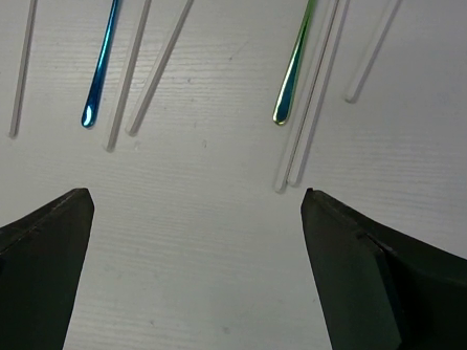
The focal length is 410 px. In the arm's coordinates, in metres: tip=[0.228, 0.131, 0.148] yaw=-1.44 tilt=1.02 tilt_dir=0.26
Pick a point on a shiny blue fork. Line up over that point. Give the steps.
Shiny blue fork: at (115, 12)
Going straight down, the gripper lands at: (241, 201)
Gap right in the image ≈ -0.099 m
Gap up in the image ≈ 0.153 m
Image right, in the arm's axes = (cos(yaw), sin(yaw)) = (cos(-1.44), sin(-1.44)) = (0.130, -0.991)
Image up, in the arm's axes = (-sin(yaw), cos(yaw)) = (0.991, 0.130)
Move = gap right × image right + gap up × image up = -0.099 × (0.130, -0.991) + 0.153 × (0.991, 0.130) = (0.139, 0.118) m
Target = tip + move = (0.228, 0.131) + (0.139, 0.118) = (0.367, 0.249) m
Distance to move = √(0.139² + 0.118²) = 0.182 m
Lined up to begin with (within 0.02 m)? 0.182 ≥ 0.02, so no
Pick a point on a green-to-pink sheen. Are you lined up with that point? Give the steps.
Green-to-pink sheen: at (313, 6)
Going straight down, the gripper lands at: (241, 201)
Gap right in the image ≈ 0.056 m
Gap up in the image ≈ 0.142 m
Image right, in the arm's axes = (cos(yaw), sin(yaw)) = (cos(-1.44), sin(-1.44)) = (0.130, -0.991)
Image up, in the arm's axes = (-sin(yaw), cos(yaw)) = (0.991, 0.130)
Move = gap right × image right + gap up × image up = 0.056 × (0.130, -0.991) + 0.142 × (0.991, 0.130) = (0.148, -0.037) m
Target = tip + move = (0.228, 0.131) + (0.148, -0.037) = (0.376, 0.094) m
Distance to move = √(0.148² + (-0.037)²) = 0.153 m
Lined up (within 0.02 m)? 0.153 ≥ 0.02, so no
